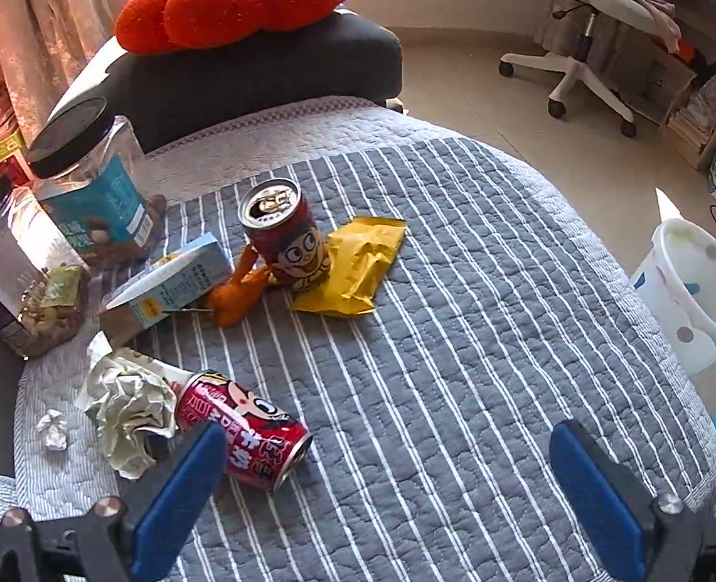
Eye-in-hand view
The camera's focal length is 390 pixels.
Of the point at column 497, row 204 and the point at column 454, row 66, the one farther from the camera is the point at column 454, row 66.
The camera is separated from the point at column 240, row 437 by 0.21 m.
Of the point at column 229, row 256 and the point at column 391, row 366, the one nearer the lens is the point at column 391, row 366.
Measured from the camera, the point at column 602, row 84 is 1.06 m away.
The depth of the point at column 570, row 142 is 1.00 m.
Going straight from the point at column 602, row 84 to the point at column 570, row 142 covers 0.39 m.
